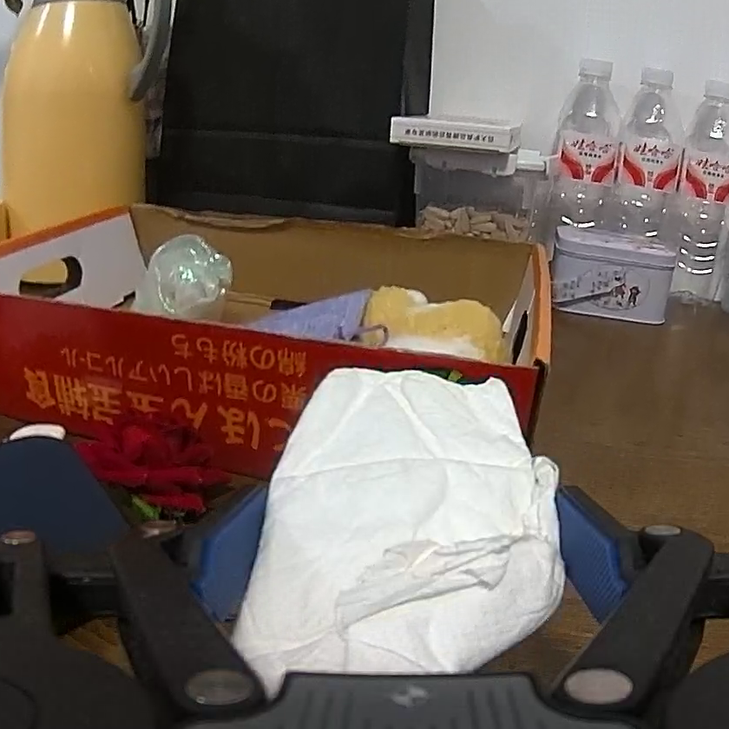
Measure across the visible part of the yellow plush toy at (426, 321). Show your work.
Actual span: about 7.5 cm
Edges: (364, 312), (503, 334)
Span in the image = sqrt((503 - 364)^2 + (334 - 312)^2) = 141 px
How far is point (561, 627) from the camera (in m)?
0.20
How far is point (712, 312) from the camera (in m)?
0.59
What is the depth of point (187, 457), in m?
0.24
